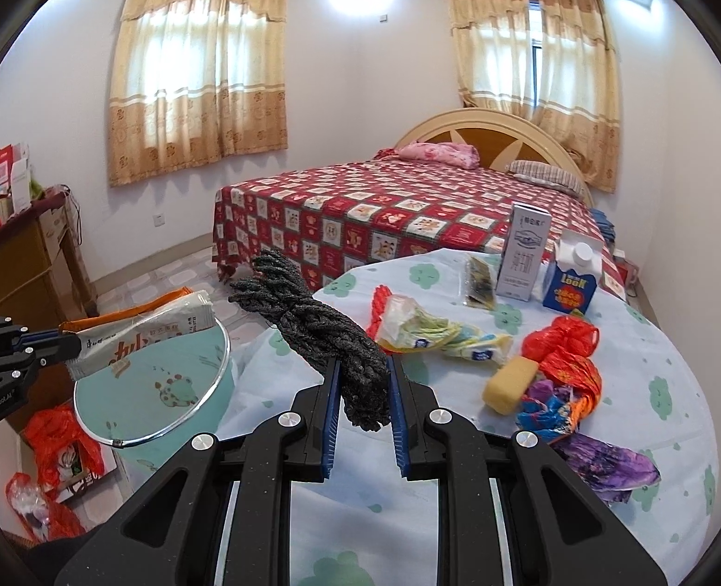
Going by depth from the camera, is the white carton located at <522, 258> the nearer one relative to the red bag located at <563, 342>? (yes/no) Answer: no
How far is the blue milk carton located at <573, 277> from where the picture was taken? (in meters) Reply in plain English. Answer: Looking through the camera, the blue milk carton located at <573, 277> is about 0.310 m away.
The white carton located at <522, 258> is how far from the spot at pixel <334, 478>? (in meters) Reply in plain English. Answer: The segment joining the spot at pixel <334, 478> and the white carton located at <522, 258> has a length of 0.341 m.
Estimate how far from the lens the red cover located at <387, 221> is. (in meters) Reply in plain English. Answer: The red cover located at <387, 221> is at a depth of 0.703 m.
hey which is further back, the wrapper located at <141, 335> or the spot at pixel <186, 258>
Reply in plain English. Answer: Of the wrapper located at <141, 335> and the spot at pixel <186, 258>, the one with the larger depth is the spot at pixel <186, 258>.
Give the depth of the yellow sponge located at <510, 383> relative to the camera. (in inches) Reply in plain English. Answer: Seen from the camera, the yellow sponge located at <510, 383> lies at a depth of 7.7 in.
